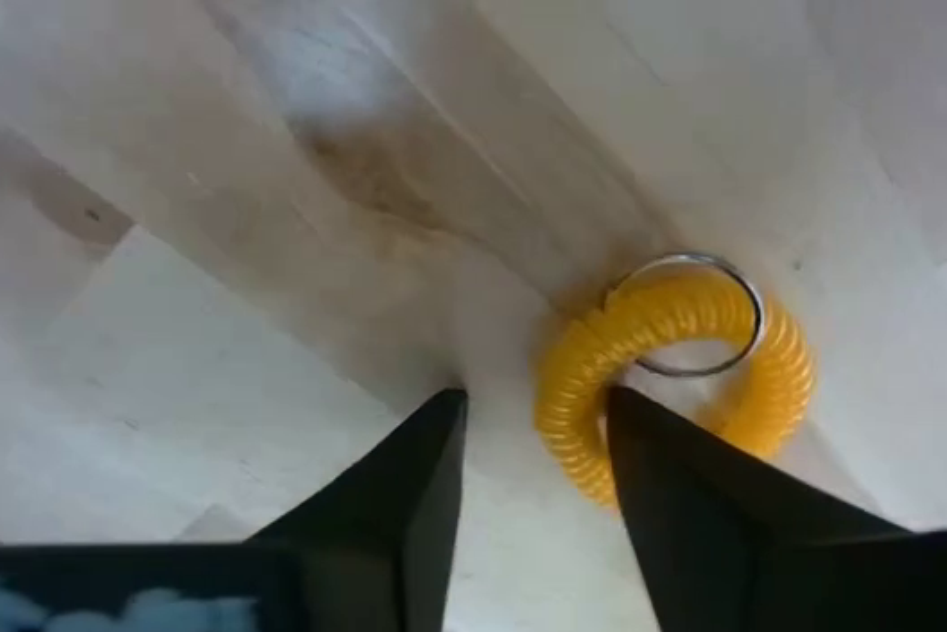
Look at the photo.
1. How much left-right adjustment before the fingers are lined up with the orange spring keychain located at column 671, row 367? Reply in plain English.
Seen from the wrist camera, the orange spring keychain located at column 671, row 367 is offset from the fingertips by 0.023 meters right.
